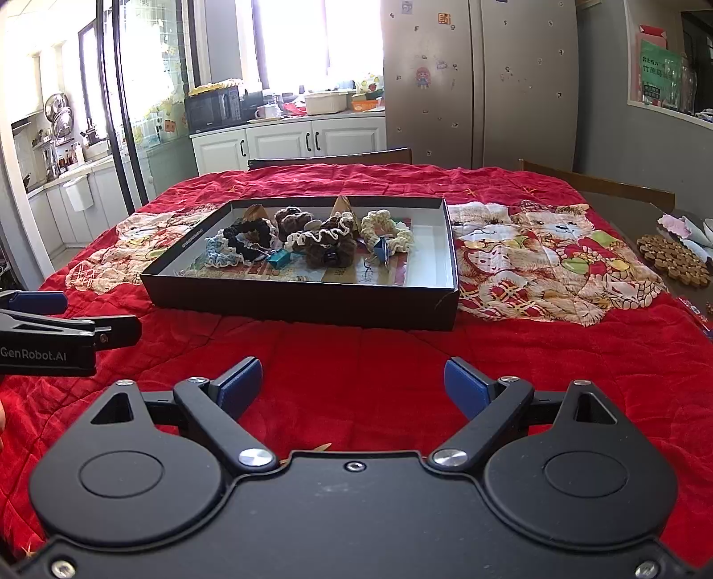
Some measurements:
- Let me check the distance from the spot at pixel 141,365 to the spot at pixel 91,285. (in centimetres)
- 24.3 centimetres
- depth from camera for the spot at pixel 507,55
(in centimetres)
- 107.4 centimetres
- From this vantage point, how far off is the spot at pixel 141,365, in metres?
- 0.249 metres
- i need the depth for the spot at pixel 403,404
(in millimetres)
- 210 millimetres
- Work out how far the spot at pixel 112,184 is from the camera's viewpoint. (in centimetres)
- 204.4 centimetres
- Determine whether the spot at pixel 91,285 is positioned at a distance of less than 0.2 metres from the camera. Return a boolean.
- false
